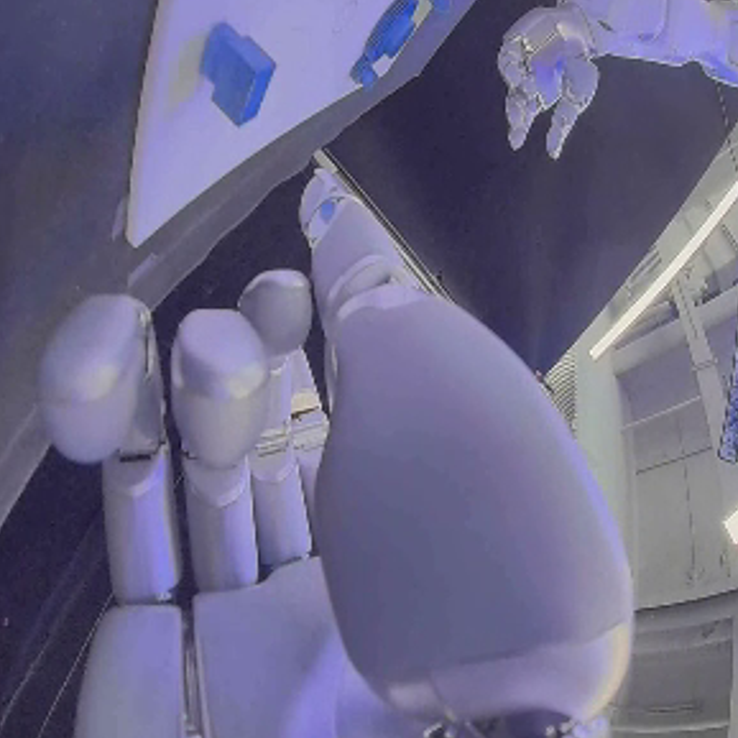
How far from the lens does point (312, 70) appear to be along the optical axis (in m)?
0.19

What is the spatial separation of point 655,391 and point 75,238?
3608 mm

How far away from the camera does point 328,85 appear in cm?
24.4

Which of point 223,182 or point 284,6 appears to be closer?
point 284,6

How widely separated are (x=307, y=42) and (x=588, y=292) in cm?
150.1

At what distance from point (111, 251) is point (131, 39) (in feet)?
0.29

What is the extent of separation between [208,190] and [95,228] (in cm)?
9.7

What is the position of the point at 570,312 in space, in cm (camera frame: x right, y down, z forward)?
(88.1, -18.9, 134.1)

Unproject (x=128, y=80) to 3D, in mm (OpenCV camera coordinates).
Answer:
(-75, -71, 76)

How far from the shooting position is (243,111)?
0.325 ft

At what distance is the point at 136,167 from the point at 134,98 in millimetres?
28

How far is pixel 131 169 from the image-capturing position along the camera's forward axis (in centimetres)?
10.8

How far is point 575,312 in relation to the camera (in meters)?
1.34

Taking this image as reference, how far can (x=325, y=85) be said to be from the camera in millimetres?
239

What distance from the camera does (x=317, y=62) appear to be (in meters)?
0.19

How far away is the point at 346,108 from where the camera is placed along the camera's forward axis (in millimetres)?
365

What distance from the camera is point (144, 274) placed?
18.6 centimetres

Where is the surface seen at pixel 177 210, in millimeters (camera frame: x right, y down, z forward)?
(-108, -70, 168)
